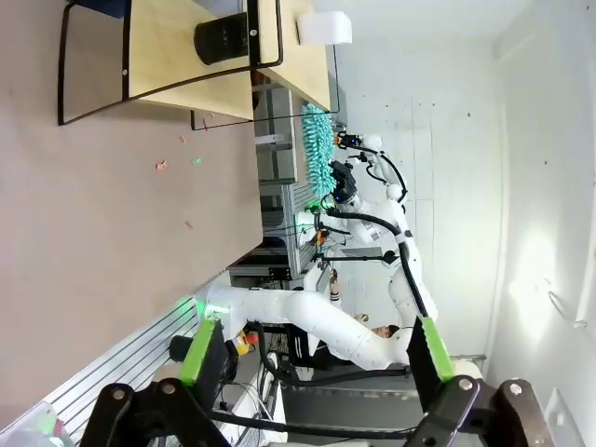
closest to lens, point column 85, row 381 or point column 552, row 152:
point column 85, row 381
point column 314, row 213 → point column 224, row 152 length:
1.3 m
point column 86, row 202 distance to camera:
0.5 m
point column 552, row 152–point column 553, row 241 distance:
0.7 m
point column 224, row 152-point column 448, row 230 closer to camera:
point column 224, row 152
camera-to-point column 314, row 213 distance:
2.2 m
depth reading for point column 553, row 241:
2.1 m
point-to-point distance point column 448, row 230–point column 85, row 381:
3.5 m
